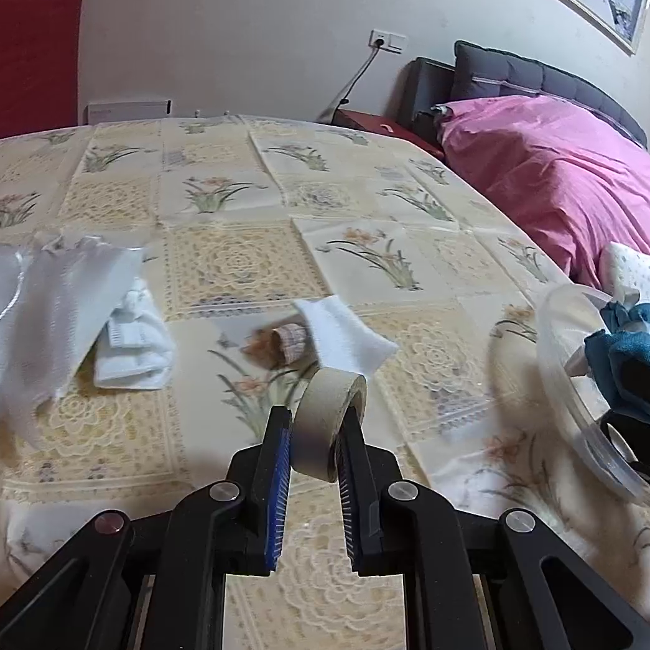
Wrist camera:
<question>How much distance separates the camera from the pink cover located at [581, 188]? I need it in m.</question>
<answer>0.899</answer>
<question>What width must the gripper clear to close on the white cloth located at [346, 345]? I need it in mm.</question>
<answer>59</answer>
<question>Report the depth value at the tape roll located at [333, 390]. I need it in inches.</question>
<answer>4.6</answer>
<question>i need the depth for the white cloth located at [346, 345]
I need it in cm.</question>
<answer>21.5</answer>
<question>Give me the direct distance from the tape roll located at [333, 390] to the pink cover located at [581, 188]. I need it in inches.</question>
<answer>46.5</answer>
